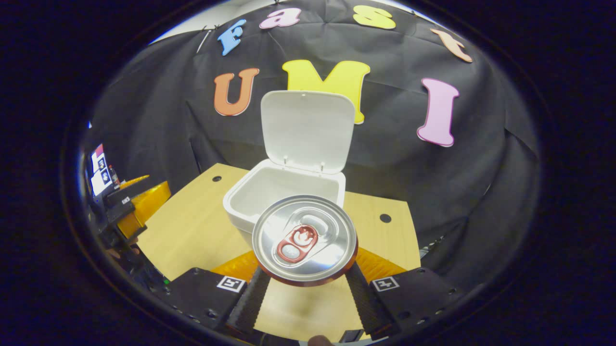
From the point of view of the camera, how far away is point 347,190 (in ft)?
2.293

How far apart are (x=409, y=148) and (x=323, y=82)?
41.9 centimetres

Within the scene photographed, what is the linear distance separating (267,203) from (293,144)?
0.177 metres

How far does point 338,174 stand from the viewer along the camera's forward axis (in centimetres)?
33.4

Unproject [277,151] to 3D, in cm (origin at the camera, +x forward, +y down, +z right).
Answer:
(33.4, -9.2, -6.0)

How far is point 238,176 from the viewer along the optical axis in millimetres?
789

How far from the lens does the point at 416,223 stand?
0.667m

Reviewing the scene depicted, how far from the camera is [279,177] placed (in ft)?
1.205

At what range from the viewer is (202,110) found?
0.685 metres

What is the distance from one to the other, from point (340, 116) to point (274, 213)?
0.223 m

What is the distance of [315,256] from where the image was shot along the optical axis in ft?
0.297

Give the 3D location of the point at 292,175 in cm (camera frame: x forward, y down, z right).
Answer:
(35.4, -3.4, -2.8)

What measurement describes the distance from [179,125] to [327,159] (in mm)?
1053

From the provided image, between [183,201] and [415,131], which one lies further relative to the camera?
[183,201]

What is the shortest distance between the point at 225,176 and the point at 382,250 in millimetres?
835

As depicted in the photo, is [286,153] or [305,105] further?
[286,153]

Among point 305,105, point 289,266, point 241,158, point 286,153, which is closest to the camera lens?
point 289,266

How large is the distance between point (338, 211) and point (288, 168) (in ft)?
0.859

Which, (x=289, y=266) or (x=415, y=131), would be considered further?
(x=415, y=131)

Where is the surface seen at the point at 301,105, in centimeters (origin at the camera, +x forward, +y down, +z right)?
(24.3, -16.5, -0.6)

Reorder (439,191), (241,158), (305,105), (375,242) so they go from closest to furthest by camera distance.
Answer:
(305,105)
(375,242)
(439,191)
(241,158)

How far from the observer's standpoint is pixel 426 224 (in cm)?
64.2

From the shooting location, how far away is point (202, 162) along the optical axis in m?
0.948
